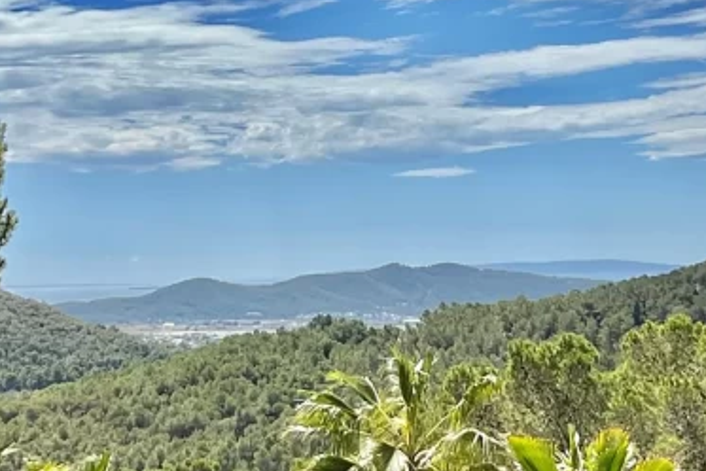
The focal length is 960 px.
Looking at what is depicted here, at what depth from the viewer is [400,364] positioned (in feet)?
28.8

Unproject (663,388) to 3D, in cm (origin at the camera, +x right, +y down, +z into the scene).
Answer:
(430, 213, 1326)

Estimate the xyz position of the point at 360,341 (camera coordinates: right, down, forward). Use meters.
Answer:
(0.41, 5.85, 52.52)

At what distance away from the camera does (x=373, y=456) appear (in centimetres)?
844

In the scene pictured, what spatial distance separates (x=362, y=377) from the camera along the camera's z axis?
910cm

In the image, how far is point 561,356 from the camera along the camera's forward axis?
14.3 meters

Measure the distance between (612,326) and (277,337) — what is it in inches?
838

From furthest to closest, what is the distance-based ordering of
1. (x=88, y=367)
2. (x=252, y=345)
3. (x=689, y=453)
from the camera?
(x=88, y=367) > (x=252, y=345) > (x=689, y=453)

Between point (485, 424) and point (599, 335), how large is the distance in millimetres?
22885

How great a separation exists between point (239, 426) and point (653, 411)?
88.8 feet

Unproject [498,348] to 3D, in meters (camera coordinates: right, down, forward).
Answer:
(5.91, 4.62, 38.74)

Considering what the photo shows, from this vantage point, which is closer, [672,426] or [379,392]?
[379,392]

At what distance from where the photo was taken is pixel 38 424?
127 ft

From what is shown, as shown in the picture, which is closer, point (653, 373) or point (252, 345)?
point (653, 373)

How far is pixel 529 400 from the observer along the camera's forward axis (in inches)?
568

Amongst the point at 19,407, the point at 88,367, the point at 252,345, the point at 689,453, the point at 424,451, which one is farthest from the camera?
the point at 88,367

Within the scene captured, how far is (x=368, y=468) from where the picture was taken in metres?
8.42

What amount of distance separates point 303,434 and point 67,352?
72294 mm

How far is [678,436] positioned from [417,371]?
6059mm

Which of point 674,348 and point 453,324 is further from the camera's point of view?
point 453,324

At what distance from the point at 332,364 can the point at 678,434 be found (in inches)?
1355

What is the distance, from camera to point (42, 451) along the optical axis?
113ft

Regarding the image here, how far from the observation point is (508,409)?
47.1 feet
